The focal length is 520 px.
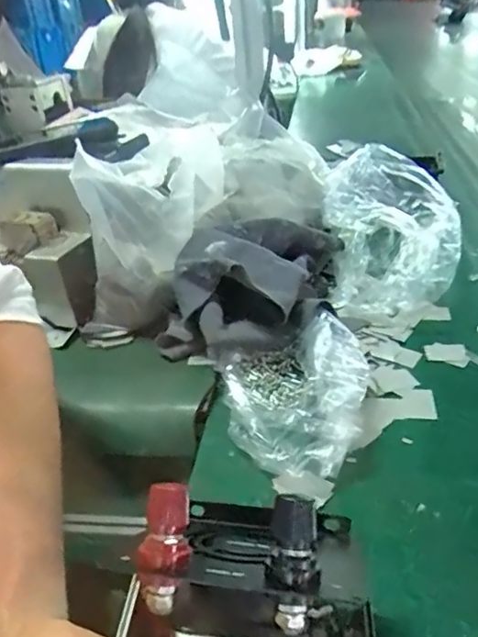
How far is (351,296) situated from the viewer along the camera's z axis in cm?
51.3

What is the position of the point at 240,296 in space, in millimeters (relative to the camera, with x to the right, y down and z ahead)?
(2, -18, 428)

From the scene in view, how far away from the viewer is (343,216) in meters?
0.57

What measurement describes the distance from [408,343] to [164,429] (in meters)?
0.22

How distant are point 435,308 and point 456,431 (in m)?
0.16

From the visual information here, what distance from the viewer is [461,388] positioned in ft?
1.31

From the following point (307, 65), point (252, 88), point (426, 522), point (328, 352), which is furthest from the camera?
point (307, 65)

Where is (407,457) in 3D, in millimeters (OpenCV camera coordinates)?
(114, 94, 348)

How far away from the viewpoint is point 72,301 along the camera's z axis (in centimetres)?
49.3

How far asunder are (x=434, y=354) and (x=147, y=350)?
0.826 ft

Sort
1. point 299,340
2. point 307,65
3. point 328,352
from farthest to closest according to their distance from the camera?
point 307,65 → point 299,340 → point 328,352

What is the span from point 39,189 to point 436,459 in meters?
0.43

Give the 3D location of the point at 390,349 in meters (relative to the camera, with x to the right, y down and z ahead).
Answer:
(0.130, 0.026, 0.442)

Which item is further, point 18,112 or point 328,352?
point 18,112

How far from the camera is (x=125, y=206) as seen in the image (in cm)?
44.4

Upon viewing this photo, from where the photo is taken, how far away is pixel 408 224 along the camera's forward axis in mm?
478

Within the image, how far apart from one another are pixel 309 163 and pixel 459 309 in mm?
303

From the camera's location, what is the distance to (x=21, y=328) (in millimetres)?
319

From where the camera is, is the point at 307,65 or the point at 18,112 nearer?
the point at 18,112

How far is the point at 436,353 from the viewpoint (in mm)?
436

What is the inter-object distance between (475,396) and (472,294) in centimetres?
15.8

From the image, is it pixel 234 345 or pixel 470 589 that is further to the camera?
pixel 234 345

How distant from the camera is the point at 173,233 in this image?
1.549ft
